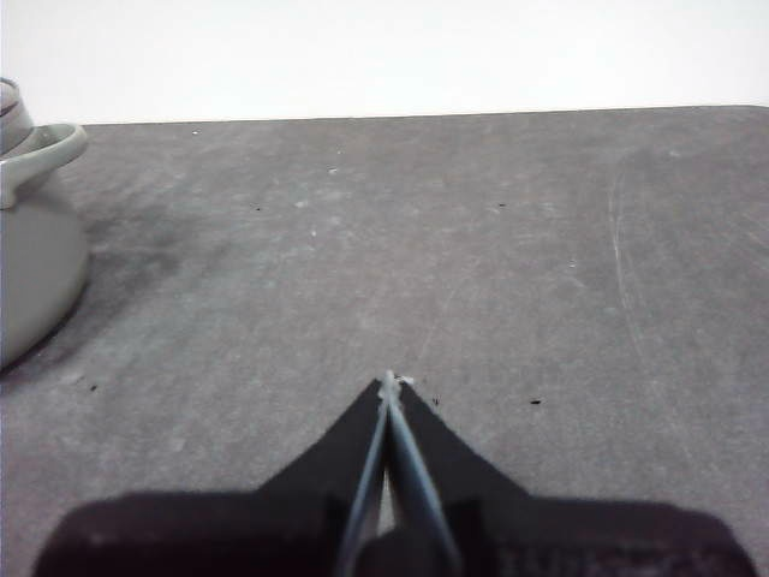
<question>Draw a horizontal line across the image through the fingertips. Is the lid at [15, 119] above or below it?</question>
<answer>Above</answer>
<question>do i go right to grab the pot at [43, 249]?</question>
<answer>No</answer>
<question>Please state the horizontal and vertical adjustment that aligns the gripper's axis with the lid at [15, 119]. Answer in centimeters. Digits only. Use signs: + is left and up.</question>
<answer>(+21.2, +5.0)</answer>
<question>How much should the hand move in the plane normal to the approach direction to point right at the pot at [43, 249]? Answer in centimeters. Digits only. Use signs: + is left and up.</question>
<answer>(+20.7, -2.4)</answer>
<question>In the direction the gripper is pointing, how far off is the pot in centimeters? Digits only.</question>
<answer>19.3</answer>
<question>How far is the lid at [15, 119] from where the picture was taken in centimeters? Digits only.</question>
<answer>30.5</answer>
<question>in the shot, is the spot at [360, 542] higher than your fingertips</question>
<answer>No</answer>
